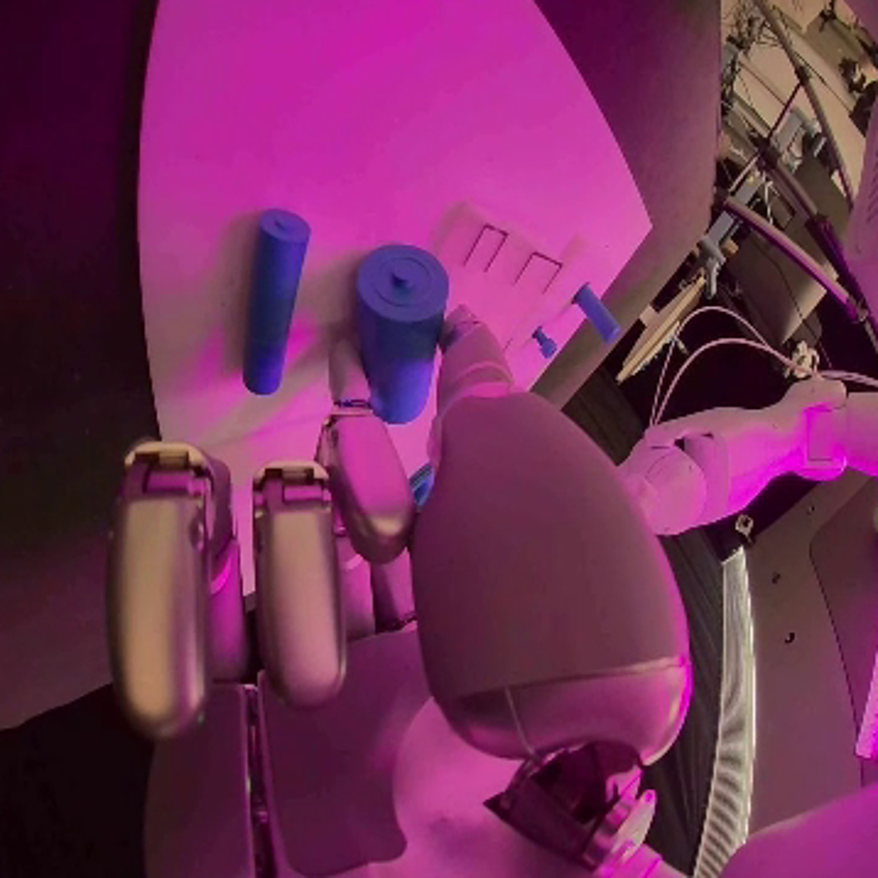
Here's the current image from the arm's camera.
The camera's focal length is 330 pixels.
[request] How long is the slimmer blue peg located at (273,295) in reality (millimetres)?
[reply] Around 49 mm.
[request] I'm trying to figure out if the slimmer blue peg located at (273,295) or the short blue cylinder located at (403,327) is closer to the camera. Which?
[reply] The slimmer blue peg.
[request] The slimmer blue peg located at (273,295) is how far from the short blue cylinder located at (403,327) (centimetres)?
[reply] Around 4.1 cm.
